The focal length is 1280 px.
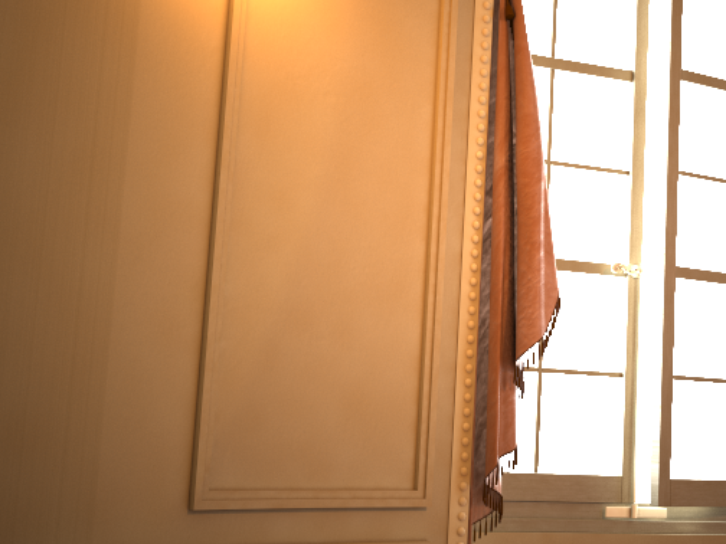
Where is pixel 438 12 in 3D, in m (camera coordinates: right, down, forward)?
(0.21, -0.71, 3.45)

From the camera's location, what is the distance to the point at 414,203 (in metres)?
3.37

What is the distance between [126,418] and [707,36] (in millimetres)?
2249

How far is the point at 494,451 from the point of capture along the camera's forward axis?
10.9ft

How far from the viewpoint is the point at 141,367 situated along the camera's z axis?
2836 millimetres

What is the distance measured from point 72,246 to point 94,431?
0.39m

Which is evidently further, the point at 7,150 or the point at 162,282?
the point at 162,282

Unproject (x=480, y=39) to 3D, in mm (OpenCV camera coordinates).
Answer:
(325, -645, 3510)

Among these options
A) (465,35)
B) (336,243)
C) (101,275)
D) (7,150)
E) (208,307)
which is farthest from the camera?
(465,35)

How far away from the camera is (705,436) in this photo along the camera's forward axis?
3849 mm

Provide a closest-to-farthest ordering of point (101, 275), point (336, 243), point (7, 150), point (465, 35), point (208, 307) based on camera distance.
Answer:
1. point (7, 150)
2. point (101, 275)
3. point (208, 307)
4. point (336, 243)
5. point (465, 35)

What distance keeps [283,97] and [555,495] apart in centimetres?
146

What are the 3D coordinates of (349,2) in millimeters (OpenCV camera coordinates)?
(-35, -695, 3281)

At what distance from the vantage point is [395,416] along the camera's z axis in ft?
10.8

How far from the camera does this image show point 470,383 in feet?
11.2

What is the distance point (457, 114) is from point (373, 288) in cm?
55

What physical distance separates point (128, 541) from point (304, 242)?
2.69 feet

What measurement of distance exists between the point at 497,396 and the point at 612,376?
644 mm

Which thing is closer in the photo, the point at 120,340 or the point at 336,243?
the point at 120,340

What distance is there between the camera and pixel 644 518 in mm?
3836

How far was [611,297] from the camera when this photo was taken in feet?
12.7

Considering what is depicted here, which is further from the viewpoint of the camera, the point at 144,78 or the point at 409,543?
the point at 409,543

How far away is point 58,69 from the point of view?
2695 mm
